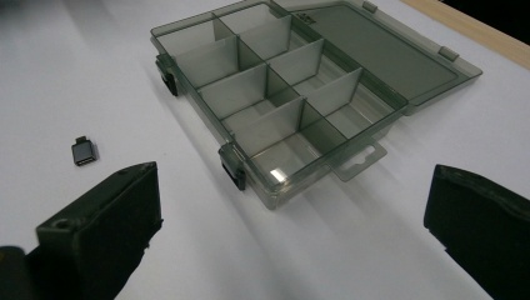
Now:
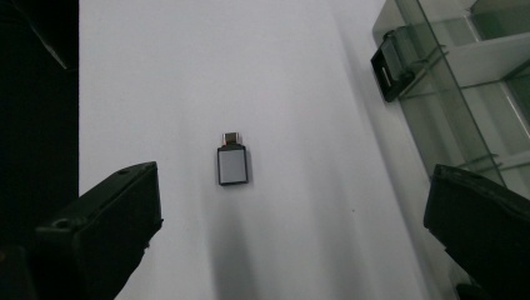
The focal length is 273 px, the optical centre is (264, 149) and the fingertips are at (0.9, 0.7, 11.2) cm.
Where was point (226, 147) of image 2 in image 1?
[78, 143]
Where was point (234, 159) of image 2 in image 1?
[83, 147]
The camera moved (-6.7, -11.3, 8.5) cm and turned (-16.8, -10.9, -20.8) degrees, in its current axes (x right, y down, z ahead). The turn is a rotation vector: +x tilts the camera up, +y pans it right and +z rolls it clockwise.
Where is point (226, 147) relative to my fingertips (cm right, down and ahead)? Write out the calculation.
In image 1: (78, 143)
Lens distortion: small
Without the rotation = (78, 143) rotated by (16.8, 10.9, 20.8) degrees = (161, 9)
Shift in y = 9 - 147 = -138 px
Pixels from centre = 9 - 149 = -140 px
Depth = (focal length * move down - pixels from centre * move ahead) / shift = (273 * (-11.3) - (-140) * 8.5) / (-138) = (-3084.9 - (-1190)) / (-138) = -1894.9 / (-138) = 13.7 cm
Right of the camera = (x - centre x) * depth / focal length = (226 - 264) * 13.7 / 273 = -1.9 cm
Down from the camera = (y - centre y) * depth / focal length = (147 - 149) * 13.7 / 273 = -0.1 cm
Offset = (right, down, depth) - fingertips = (-1.9, -0.1, 13.7) - (0.9, 0.7, 11.2) = (-2.8, -0.8, 2.5) cm
Is that point where the fingertips would close? no
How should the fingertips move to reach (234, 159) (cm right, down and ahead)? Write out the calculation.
In image 1: (83, 147)
Lens distortion: small
Without the rotation = (83, 147) rotated by (16.8, 10.9, 20.8) degrees = (165, 15)
Shift in y = 15 - 159 = -144 px
Pixels from centre = 15 - 149 = -134 px
Depth = (focal length * move down - pixels from centre * move ahead) / shift = (273 * (-11.3) - (-134) * 8.5) / (-144) = (-3084.9 - (-1139)) / (-144) = -1945.9 / (-144) = 13.5 cm
Right of the camera = (x - centre x) * depth / focal length = (234 - 264) * 13.5 / 273 = -1.5 cm
Down from the camera = (y - centre y) * depth / focal length = (159 - 149) * 13.5 / 273 = 0.5 cm
Offset = (right, down, depth) - fingertips = (-1.5, 0.5, 13.5) - (0.9, 0.7, 11.2) = (-2.4, -0.2, 2.3) cm
Is that point where the fingertips would close? no
